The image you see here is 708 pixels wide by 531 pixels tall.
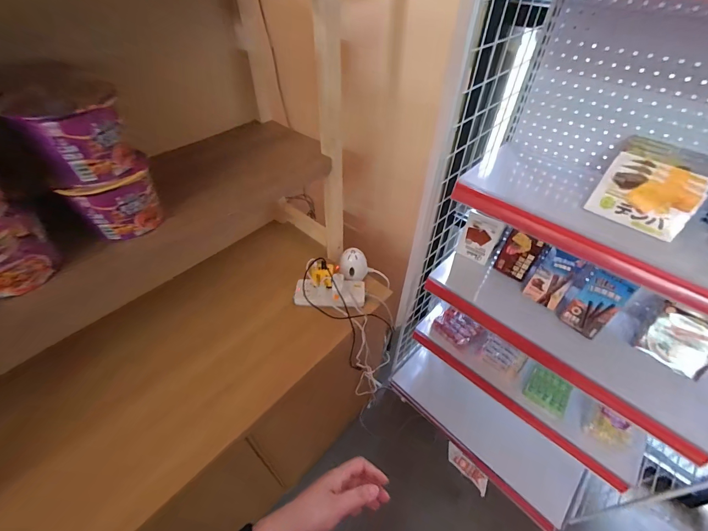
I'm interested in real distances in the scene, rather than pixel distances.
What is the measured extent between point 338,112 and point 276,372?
586 millimetres

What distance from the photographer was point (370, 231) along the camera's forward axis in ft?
4.130

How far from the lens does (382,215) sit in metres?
1.233

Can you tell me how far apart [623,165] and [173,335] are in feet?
3.243

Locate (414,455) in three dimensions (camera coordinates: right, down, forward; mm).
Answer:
(234, 740, 1272)

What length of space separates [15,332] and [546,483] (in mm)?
1457

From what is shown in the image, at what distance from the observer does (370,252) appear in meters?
1.291

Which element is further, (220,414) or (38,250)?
(220,414)

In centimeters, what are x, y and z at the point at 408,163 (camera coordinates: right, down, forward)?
(18.9, -35.5, 114.1)

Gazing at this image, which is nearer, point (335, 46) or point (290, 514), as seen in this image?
point (290, 514)

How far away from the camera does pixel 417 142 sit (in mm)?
1099

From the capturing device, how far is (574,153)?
777mm

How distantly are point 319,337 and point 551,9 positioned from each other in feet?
2.829

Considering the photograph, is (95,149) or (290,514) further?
(95,149)

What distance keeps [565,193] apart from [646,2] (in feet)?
1.253

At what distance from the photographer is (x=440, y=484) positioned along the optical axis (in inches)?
47.75

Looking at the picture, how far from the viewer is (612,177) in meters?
0.593

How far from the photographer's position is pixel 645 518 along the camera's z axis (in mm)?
1157

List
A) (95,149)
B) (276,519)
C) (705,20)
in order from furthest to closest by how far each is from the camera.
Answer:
(705,20) > (95,149) > (276,519)

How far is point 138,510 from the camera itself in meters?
0.594

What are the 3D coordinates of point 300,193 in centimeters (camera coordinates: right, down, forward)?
(-16.7, -22.7, 102.9)

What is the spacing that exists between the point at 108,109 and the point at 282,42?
1.693ft

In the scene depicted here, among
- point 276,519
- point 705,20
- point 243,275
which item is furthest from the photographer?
point 243,275
